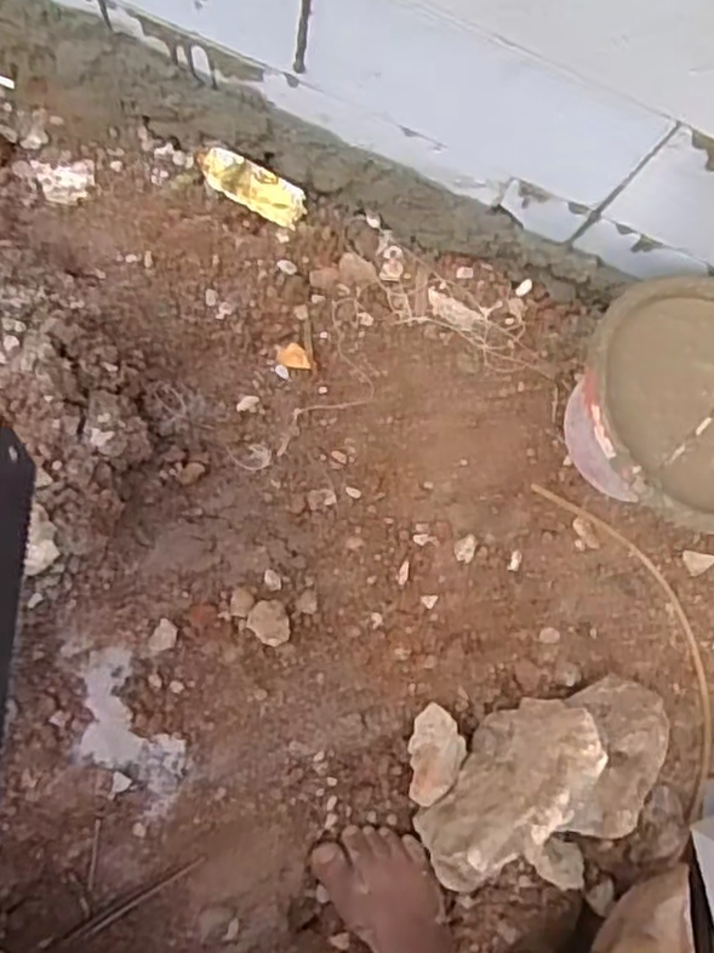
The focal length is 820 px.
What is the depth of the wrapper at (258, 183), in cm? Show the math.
Edge pixels: (197, 155), (305, 215)
True size ≈ 15.9 cm
Apparent size = √((305 − 197)² + (215 − 155)²) = 124 px
Depth = focal length × true size / apparent size = 820 × 15.9 / 124 = 105.1 cm
